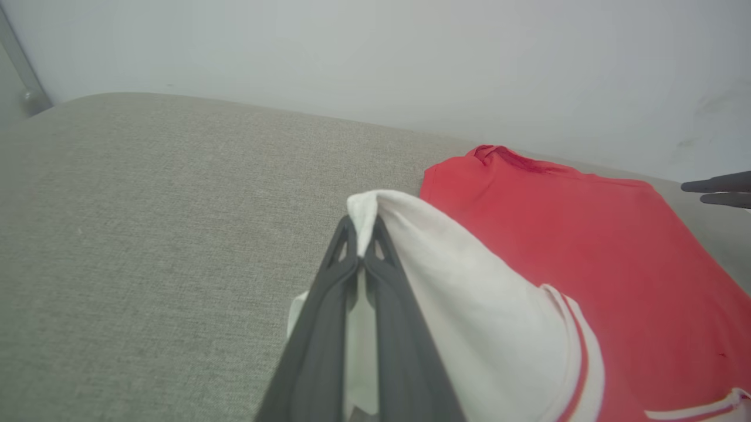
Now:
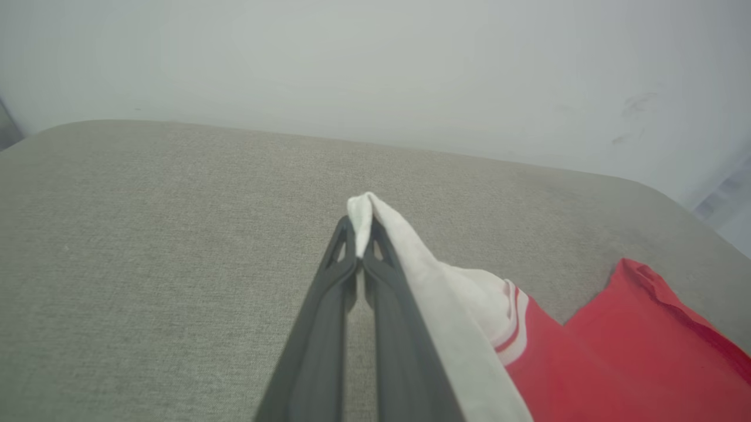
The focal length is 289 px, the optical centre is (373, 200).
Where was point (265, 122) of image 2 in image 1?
[299, 104]
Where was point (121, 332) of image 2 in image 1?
[135, 342]
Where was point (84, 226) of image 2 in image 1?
[102, 206]
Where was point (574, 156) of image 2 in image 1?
[633, 158]
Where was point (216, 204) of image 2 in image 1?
[251, 190]
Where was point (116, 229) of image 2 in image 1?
[137, 212]
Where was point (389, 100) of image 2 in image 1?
[435, 85]
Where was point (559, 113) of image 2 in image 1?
[623, 109]
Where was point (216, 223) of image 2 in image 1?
[251, 212]
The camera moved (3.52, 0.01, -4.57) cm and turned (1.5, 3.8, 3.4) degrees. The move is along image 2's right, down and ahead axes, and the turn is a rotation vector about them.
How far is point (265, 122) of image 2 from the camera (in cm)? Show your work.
Same point in image 1: (299, 104)
Lens distortion: small
With the camera's turn undone = (299, 104) rotated by (-1.5, -3.8, -3.4) degrees = (273, 116)
Shift in x = 273 - 265 = 8 px, too small to triangulate
Estimated depth ~ 63.1 cm
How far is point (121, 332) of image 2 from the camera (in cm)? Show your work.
Same point in image 1: (135, 342)
Lens distortion: too large to triangulate
Estimated depth ~ 18.6 cm
